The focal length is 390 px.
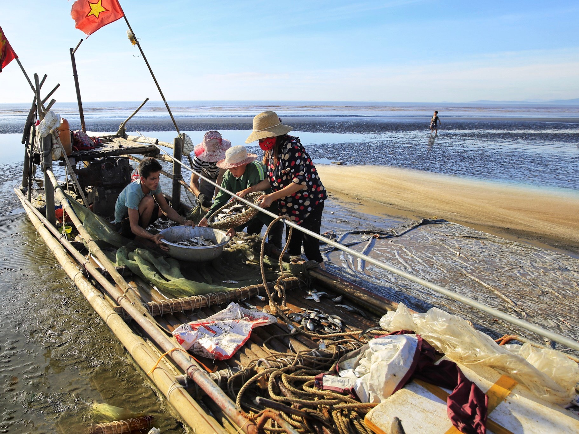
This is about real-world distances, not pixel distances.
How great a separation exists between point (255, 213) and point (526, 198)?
27.8ft

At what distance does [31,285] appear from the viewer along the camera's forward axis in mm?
4929

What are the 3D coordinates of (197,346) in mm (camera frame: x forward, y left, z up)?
(2846, 680, -953)

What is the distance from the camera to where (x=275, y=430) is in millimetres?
2071

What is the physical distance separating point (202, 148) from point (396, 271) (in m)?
4.23

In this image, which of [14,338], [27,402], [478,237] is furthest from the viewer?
[478,237]

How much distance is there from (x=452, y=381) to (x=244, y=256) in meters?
2.90

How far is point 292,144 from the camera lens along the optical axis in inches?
149

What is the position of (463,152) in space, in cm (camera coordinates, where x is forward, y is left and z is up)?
(1765, -793, 297)

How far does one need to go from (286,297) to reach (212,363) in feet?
3.72

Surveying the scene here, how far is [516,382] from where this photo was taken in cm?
207

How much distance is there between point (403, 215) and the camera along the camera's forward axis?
8287mm

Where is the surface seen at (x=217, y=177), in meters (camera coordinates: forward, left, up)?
(5.86, 1.09, 0.60)

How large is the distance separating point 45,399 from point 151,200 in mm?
2178

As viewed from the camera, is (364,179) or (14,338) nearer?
(14,338)

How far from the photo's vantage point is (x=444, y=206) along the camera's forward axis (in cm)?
896

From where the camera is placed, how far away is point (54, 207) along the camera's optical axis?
6121 mm

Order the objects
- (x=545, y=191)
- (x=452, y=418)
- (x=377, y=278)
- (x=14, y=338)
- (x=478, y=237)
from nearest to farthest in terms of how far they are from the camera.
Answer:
(x=452, y=418), (x=14, y=338), (x=377, y=278), (x=478, y=237), (x=545, y=191)

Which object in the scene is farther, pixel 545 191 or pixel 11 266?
pixel 545 191

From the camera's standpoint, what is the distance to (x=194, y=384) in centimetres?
250

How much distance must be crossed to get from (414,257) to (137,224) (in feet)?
12.9

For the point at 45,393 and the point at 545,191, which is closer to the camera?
the point at 45,393

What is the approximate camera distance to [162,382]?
2495 mm
